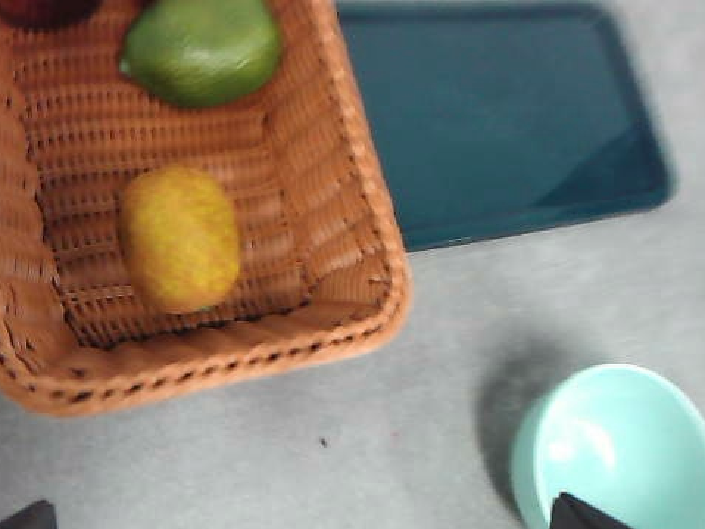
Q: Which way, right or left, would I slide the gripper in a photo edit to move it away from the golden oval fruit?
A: right
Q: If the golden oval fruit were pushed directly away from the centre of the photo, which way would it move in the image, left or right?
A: left
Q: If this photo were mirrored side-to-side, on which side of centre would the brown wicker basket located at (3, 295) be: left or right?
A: right
